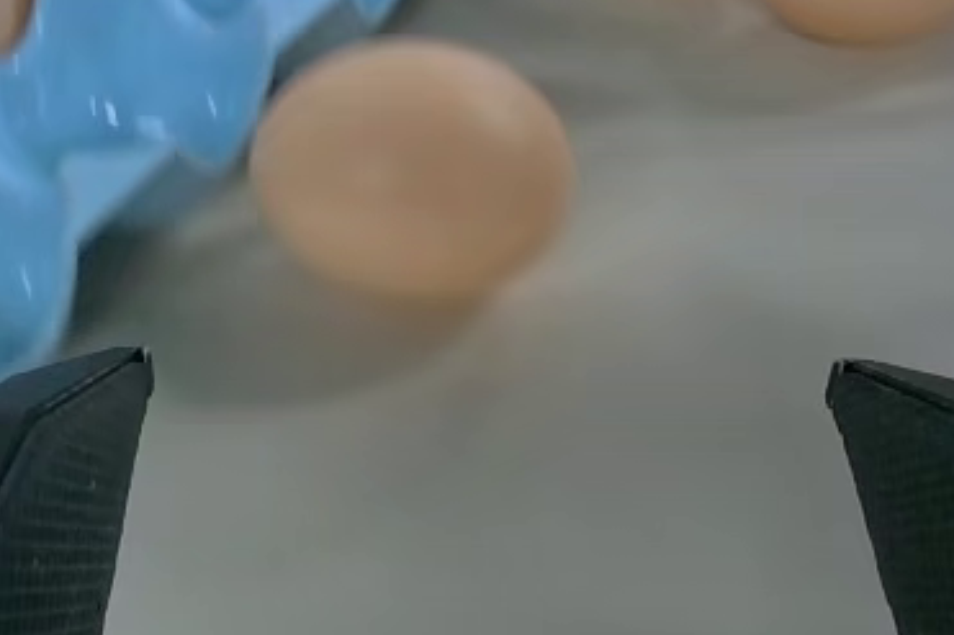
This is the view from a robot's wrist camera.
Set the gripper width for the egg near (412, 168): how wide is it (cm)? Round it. 5
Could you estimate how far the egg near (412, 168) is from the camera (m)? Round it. 0.15
